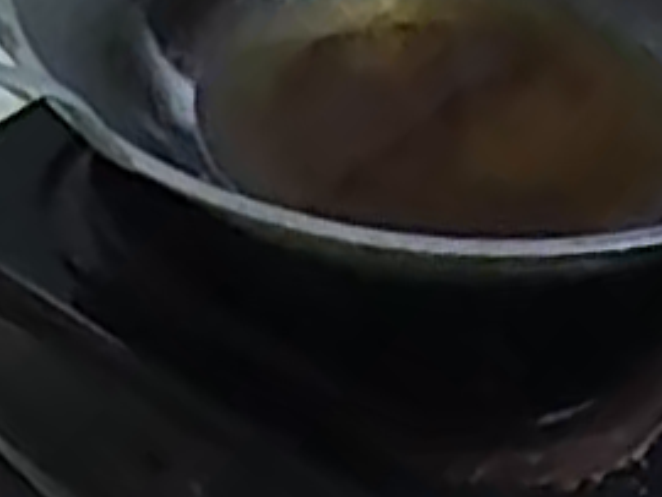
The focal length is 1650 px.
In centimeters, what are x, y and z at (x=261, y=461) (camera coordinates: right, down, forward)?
(-2.2, 6.7, 52.8)

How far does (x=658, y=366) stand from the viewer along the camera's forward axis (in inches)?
21.16

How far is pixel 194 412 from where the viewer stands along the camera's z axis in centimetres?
54.0

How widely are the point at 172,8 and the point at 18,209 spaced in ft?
0.31

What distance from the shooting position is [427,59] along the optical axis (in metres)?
0.62

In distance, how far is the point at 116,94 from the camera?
1.692 ft

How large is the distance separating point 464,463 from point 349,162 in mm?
121

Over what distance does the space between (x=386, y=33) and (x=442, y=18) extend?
2.2 cm

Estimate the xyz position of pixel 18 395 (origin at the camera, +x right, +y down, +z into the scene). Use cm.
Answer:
(-11.3, 5.3, 60.6)

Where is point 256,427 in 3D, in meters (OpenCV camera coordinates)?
(-0.023, 0.056, 0.522)

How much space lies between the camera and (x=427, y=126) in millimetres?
597

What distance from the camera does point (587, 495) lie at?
0.50 m

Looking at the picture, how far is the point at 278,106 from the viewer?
57.9 centimetres

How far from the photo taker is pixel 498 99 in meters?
0.61

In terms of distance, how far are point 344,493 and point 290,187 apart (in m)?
0.11

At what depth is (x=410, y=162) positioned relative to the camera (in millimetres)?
583

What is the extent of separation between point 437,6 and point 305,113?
0.08m
